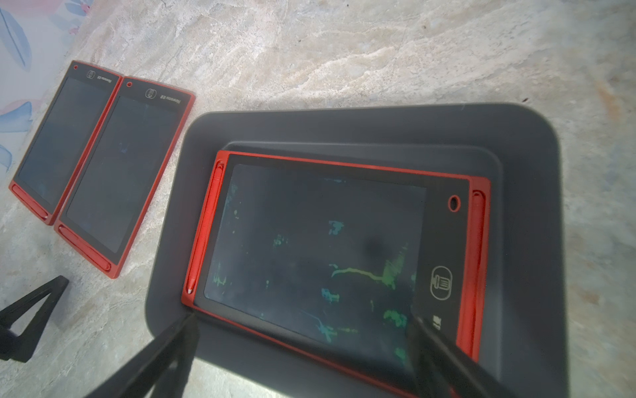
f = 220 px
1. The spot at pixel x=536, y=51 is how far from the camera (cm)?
17.2
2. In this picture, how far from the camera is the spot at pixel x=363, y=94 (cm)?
21.5
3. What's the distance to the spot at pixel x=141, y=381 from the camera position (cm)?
6.5
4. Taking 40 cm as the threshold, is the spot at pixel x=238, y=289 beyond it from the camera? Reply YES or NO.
NO
